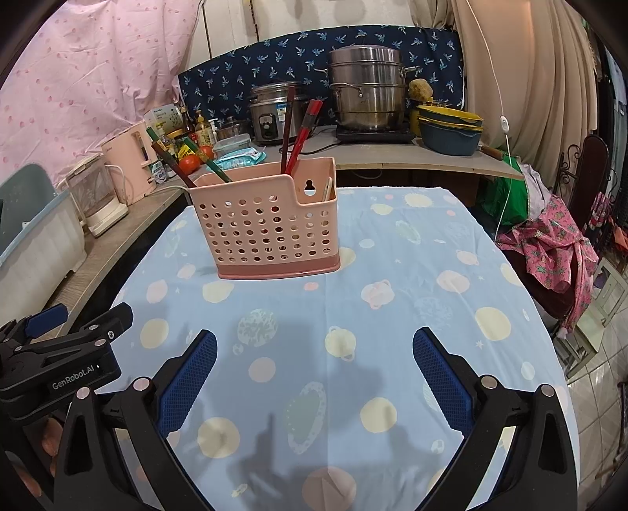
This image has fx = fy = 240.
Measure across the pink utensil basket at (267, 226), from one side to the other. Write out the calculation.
Physical size ≈ 15.9 cm
Edge pixels: (260, 164), (273, 278)
Size in pixels = √((273 − 260)² + (278 − 164)²) = 115 px
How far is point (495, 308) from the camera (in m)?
0.250
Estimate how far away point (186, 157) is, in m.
0.775
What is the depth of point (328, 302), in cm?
29.5
